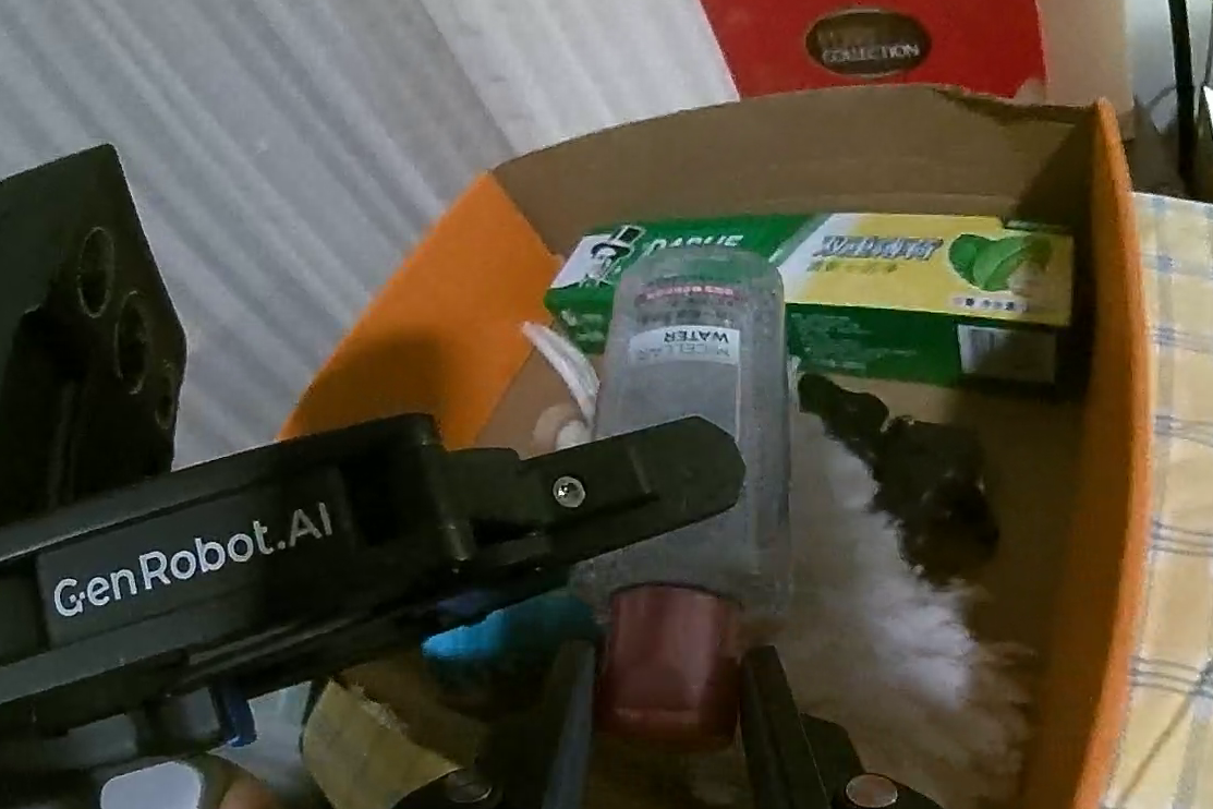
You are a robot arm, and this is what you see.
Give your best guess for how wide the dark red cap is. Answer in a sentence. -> My estimate is 22 mm.
